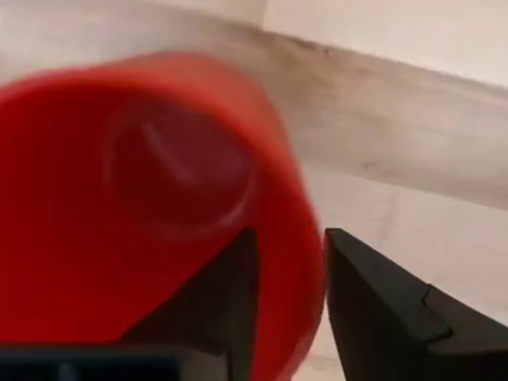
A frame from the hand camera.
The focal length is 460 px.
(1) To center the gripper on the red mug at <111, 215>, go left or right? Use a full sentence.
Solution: Measured against the claw, the red mug at <111, 215> lies left.
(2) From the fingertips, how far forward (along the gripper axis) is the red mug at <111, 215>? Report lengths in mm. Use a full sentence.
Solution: Depth-wise, along the approach, the red mug at <111, 215> lies in front of the fingers by 44 millimeters.
